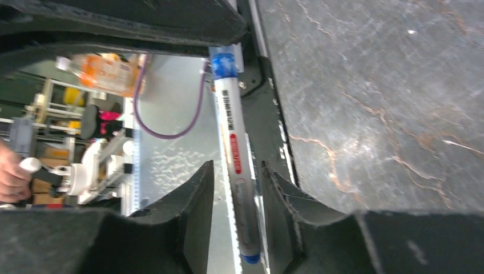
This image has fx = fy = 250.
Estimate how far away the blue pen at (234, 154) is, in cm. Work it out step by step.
True size ≈ 1.1 cm
Opposite edges: (225, 156), (248, 153)
Apparent size = √((248 − 225)² + (156 − 153)²) = 23 px
Distance = focal length × true size / apparent size = 250 × 1.1 / 23 = 12.0 cm
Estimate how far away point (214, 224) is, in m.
0.402
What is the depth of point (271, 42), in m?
0.372
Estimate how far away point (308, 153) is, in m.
0.299
